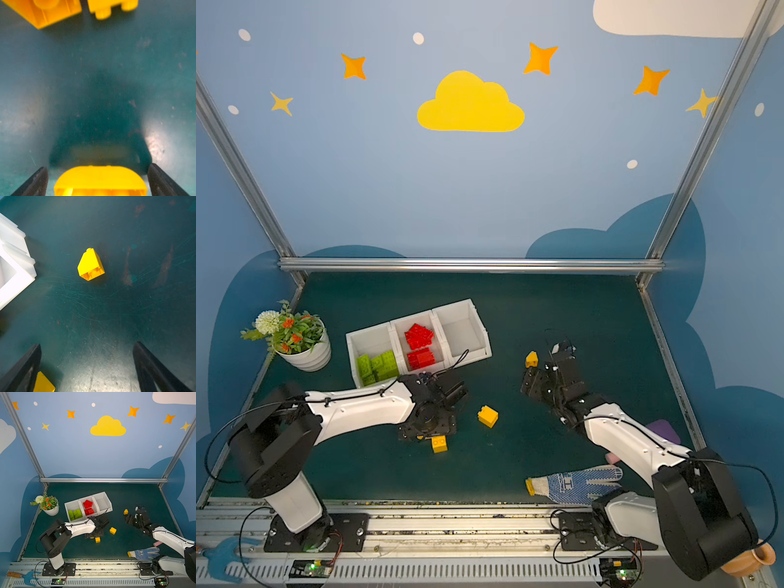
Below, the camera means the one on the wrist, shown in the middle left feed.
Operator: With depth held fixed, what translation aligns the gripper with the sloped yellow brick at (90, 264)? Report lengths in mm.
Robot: The planar move that aligns the end effector with the sloped yellow brick at (90, 264) is 14 mm right and 44 mm up.
